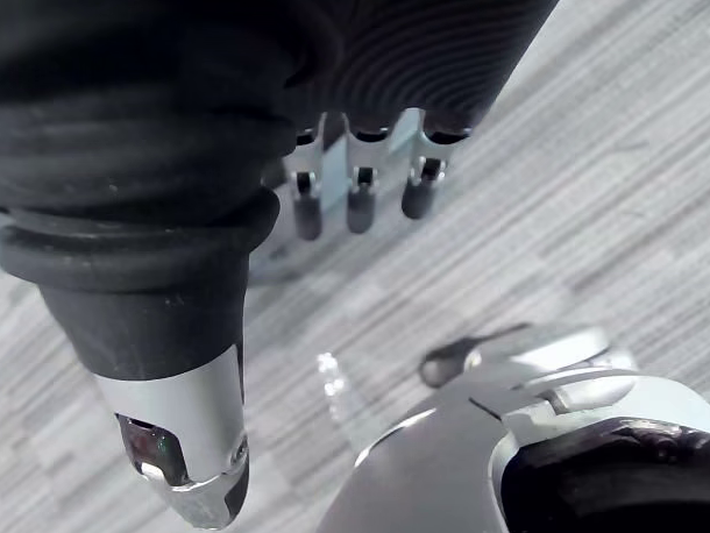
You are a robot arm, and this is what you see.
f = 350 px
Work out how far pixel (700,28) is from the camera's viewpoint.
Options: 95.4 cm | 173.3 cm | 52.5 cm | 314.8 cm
52.5 cm
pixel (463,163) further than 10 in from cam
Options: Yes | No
Yes
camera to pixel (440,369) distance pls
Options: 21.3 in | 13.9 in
21.3 in
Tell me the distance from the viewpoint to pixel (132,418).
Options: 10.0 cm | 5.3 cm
5.3 cm
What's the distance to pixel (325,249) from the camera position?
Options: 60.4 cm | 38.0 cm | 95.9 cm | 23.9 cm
60.4 cm
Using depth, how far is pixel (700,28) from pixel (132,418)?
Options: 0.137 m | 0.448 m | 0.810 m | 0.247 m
0.810 m
